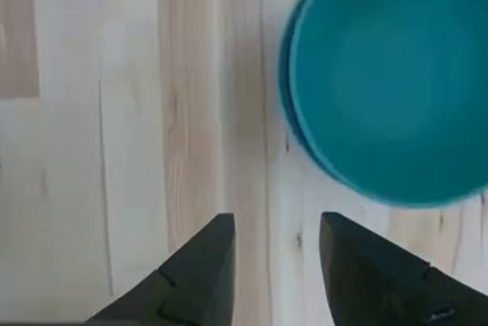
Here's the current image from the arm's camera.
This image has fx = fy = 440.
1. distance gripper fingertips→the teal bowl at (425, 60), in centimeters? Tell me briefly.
approx 22.6 centimeters
